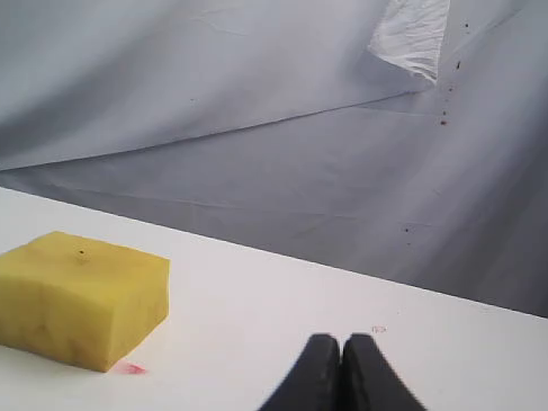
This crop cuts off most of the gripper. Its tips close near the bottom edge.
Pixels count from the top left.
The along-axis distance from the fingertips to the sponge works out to 9.8 inches.
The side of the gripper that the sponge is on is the left.
